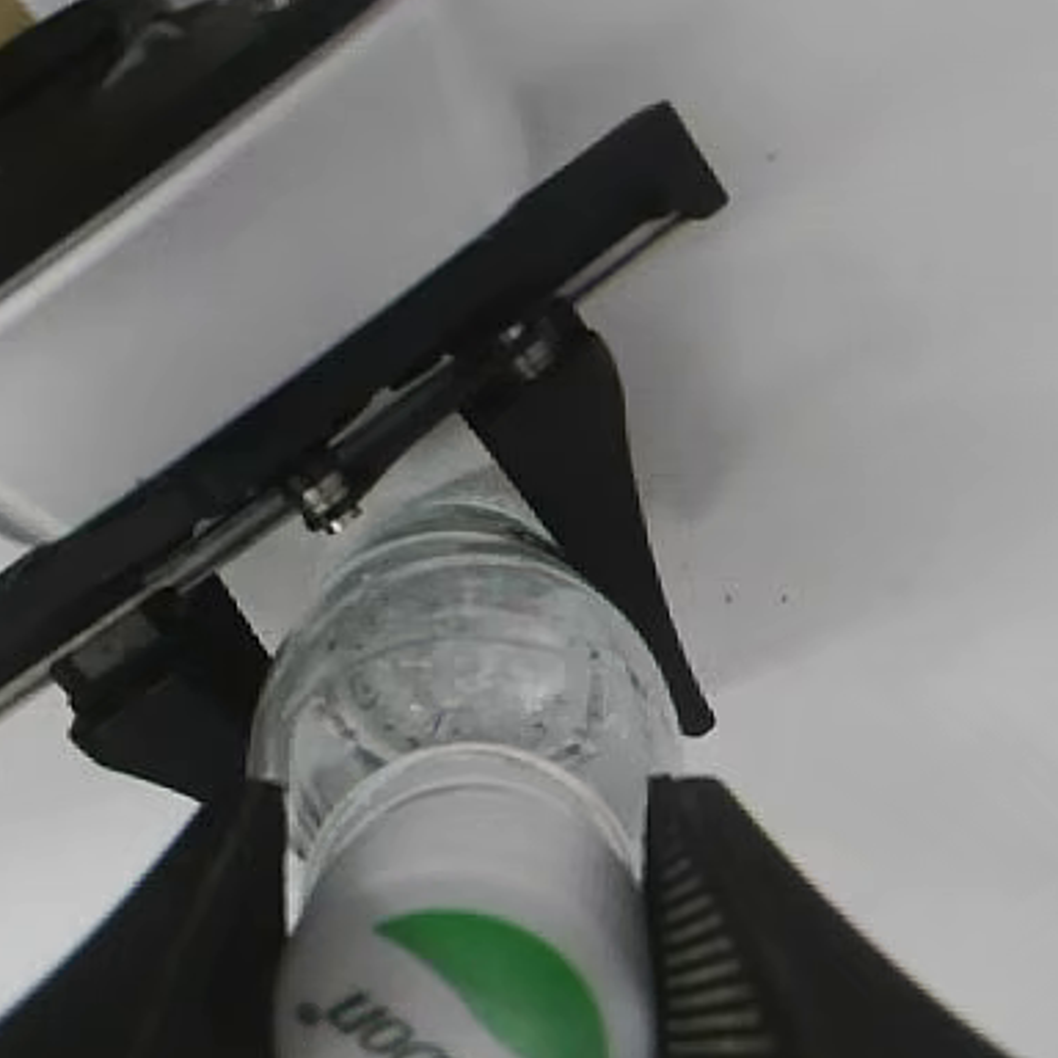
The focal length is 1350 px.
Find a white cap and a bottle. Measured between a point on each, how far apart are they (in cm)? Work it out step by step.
White cap: pixel (467, 987), depth ≈ 9.9 cm
Bottle: pixel (522, 789), depth ≈ 11.0 cm
Gap in the image plane ≈ 1.4 cm
Depth gap = 11.0 - 9.9 = 1.1 cm
Distance = sqrt(gap in the image plane^2 + depth gap^2) = sqrt(1.4^2 + 1.1^2) = 1.8 cm
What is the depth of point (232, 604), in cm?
24.7
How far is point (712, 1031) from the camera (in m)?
0.095
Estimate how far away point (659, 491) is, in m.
0.283
